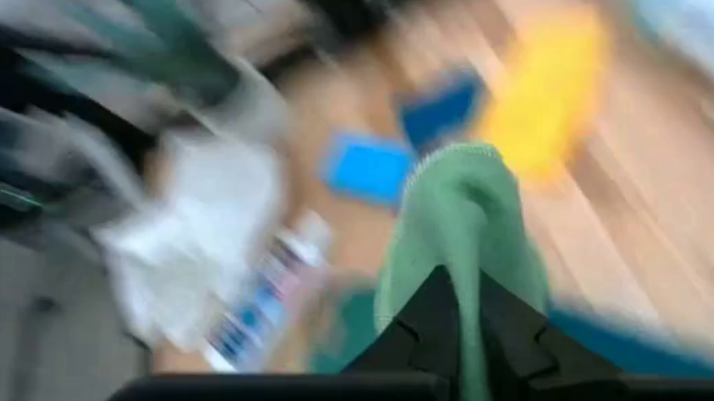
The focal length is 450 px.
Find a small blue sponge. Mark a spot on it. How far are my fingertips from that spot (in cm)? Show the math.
Where the fingertips would meet: at (460, 284), depth ≈ 10.9 cm
Small blue sponge: at (369, 163), depth ≈ 49.2 cm
Ahead = object depth - fingertip depth = 49.2 - 10.9 = 38.3 cm
Right of the fingertips ≈ -6.3 cm
Down from the fingertips ≈ -6.8 cm
Total distance = sqrt(ahead^2 + right^2 + down^2) = sqrt(38.3^2 + (-6.3)^2 + (-6.8)^2) = 39.4 cm
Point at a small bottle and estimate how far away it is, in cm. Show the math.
Location: (242, 338)
Edges: (250, 281), (296, 311)
Apparent size = sqrt((296 - 250)^2 + (311 - 281)^2) = 55 px
Real size ≈ 5.7 cm
Distance from the camera = focal length * real size / apparent size = 450 * 5.7 / 55 = 46.6 cm
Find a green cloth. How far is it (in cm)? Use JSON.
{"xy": [461, 233], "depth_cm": 10.3}
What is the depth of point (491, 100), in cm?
48.7
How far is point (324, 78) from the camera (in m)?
0.59
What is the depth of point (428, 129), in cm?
49.5
